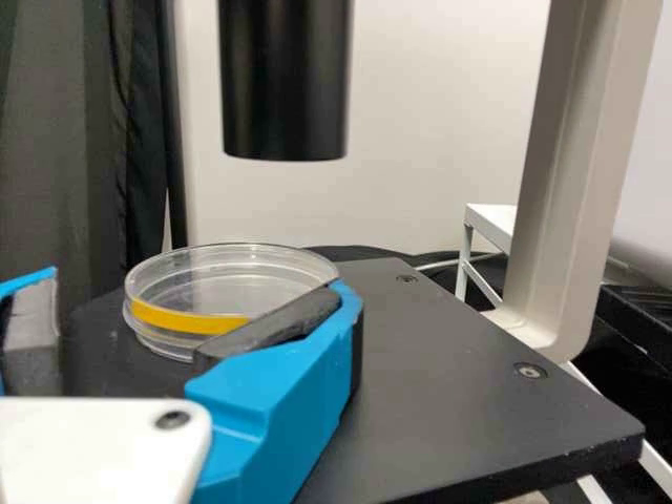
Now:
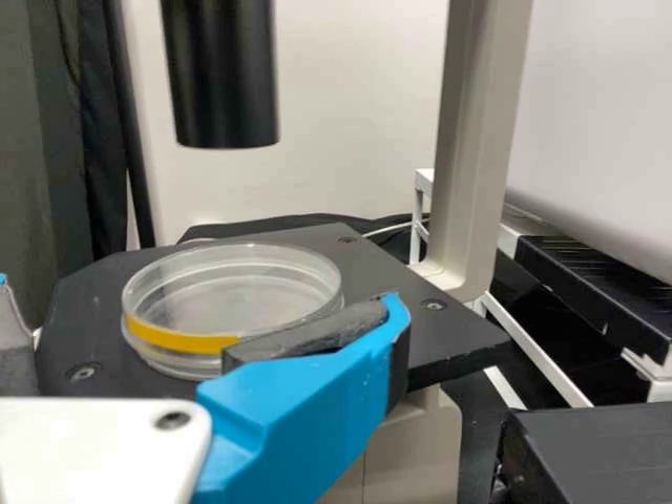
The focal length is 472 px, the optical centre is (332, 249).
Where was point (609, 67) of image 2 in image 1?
out of view
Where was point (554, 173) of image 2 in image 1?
[651, 213]
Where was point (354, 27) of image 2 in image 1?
[405, 56]
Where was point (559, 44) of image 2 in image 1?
[657, 67]
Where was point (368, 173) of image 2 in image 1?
[411, 205]
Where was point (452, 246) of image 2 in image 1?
[538, 292]
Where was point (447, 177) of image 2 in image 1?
[537, 211]
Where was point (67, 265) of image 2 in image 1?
[101, 283]
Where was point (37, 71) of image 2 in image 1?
[86, 89]
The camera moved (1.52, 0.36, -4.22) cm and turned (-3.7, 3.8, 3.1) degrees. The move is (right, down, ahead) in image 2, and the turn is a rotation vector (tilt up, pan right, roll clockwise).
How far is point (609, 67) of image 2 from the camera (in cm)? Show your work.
Same point in image 1: out of view, so can't triangulate
Estimated depth ≈ 30.4 cm
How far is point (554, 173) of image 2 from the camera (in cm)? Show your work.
Same point in image 1: (651, 213)
Lens distortion: small
Without the rotation = (651, 213) rotated by (3.7, -3.8, -3.1) degrees = (607, 168)
Parallax in x = 607 − 554 = 53 px
Pixels from centre = 607 − 332 = 275 px
Depth = (focal length × move right − pixels from centre × move ahead) ÷ parallax = (472 × 1.52 − 275 × (-4.22)) ÷ 53 = (717.44 − (-1160.5)) ÷ 53 = 1877.94 ÷ 53 = 35.4 cm
